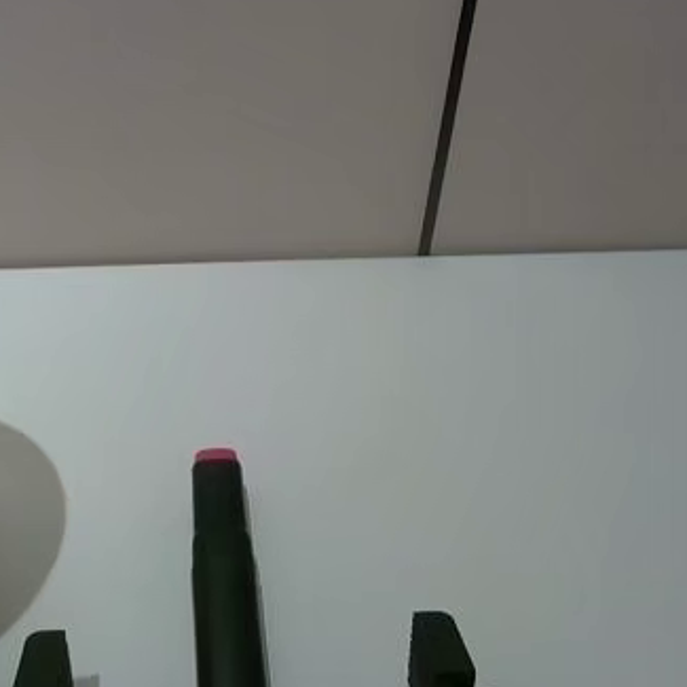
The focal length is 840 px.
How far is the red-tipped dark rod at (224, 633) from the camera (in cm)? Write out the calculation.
Physical size ≈ 1.5 cm
Opposite edges: (195, 635), (263, 632)
Size in pixels = √((263 - 195)² + (635 - 632)²) = 68 px
Distance from the camera = focal length · physical size / size in pixels = 840 · 1.5 / 68 = 18.5 cm
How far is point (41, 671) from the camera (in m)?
0.154
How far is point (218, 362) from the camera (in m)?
0.271
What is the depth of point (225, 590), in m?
0.194
